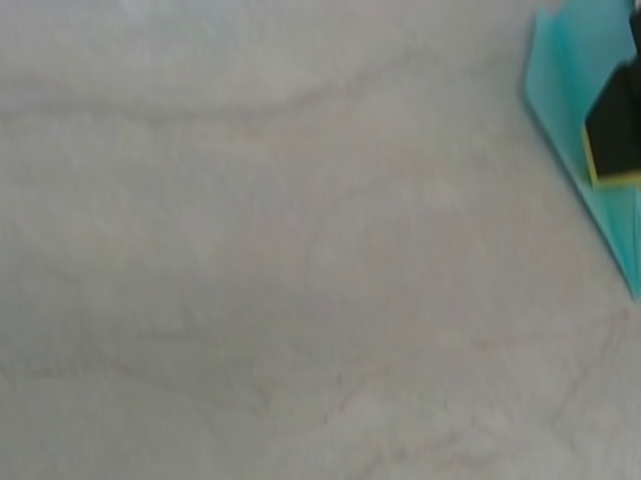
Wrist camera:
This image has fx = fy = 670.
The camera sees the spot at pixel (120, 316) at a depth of 10.4 inches.
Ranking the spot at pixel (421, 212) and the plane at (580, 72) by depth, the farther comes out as the plane at (580, 72).
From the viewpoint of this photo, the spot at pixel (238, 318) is 11.0 inches away.
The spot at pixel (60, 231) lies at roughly 10.8 inches from the camera.
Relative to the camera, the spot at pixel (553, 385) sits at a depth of 12.3 inches.
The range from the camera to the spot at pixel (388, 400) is 11.1 inches.
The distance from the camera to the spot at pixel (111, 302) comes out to 10.5 inches.
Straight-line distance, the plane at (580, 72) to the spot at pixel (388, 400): 9.5 inches.
